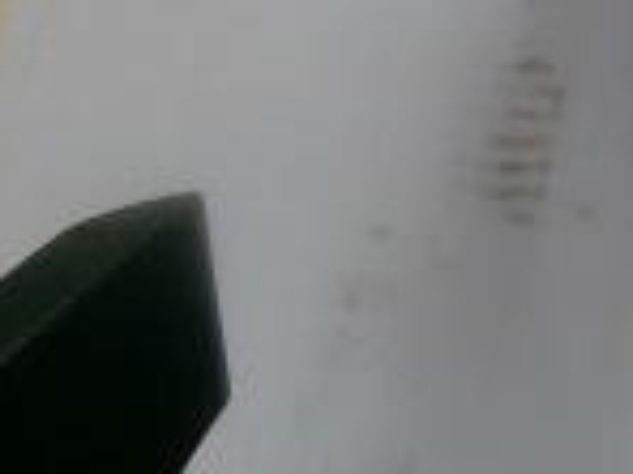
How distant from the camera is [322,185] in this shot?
0.413m

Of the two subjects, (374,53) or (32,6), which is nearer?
(374,53)

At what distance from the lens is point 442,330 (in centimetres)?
38.0

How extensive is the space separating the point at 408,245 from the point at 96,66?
17.9cm

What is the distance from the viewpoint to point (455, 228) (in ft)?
1.267

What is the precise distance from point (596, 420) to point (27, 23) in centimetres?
33.0

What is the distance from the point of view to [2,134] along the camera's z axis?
48.2cm

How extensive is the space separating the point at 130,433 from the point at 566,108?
1.057 ft

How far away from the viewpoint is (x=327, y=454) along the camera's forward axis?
0.390 metres

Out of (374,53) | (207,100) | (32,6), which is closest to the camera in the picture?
(374,53)

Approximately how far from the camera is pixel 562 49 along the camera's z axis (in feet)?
1.255

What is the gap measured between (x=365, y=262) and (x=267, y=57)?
0.354 ft

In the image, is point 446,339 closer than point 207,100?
Yes

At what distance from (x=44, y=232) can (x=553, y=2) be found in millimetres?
252

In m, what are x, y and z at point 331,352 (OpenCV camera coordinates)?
(0.008, 0.048, 0.397)

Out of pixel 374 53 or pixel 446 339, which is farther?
pixel 374 53

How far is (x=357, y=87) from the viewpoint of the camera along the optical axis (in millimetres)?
416

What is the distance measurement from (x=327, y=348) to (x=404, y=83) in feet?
0.388

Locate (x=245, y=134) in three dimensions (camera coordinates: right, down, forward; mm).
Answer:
(-29, -46, 433)

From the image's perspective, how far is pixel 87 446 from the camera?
81mm

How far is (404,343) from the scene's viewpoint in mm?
386

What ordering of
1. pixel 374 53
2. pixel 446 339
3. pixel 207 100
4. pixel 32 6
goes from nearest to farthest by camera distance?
pixel 446 339
pixel 374 53
pixel 207 100
pixel 32 6

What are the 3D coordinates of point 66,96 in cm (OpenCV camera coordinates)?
(-11.2, -6.7, 47.3)
